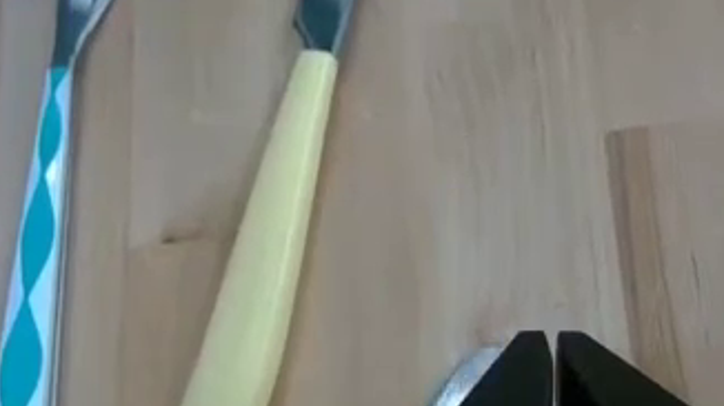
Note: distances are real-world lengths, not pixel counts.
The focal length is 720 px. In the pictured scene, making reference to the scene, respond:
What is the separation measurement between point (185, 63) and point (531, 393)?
16.7cm

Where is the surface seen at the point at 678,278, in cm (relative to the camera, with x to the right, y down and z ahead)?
(7.3, 1.7, 15.6)

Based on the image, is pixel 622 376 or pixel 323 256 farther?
pixel 323 256

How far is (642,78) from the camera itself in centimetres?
17.1

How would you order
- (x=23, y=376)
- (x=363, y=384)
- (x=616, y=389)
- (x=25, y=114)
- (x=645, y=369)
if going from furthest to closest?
1. (x=25, y=114)
2. (x=23, y=376)
3. (x=363, y=384)
4. (x=645, y=369)
5. (x=616, y=389)

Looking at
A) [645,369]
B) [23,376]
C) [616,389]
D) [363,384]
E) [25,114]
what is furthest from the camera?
[25,114]

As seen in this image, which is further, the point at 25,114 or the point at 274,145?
the point at 25,114

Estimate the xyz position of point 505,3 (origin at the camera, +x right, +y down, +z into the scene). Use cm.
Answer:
(3.8, -5.3, 19.0)

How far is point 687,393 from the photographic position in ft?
0.49

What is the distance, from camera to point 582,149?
0.17 m

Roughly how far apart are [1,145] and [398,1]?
4.93 inches

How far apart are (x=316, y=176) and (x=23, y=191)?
9.1 centimetres

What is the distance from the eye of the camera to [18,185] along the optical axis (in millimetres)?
228

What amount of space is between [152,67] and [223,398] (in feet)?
0.33

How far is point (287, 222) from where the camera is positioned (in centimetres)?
18.7

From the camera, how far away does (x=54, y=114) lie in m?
0.23

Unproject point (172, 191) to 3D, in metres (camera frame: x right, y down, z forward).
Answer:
(-0.050, -0.003, 0.210)

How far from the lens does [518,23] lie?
7.37 inches

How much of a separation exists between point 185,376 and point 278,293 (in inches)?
1.39

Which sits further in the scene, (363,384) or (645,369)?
(363,384)

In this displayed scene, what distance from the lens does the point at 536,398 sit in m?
0.08

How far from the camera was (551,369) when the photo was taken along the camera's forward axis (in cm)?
8.7
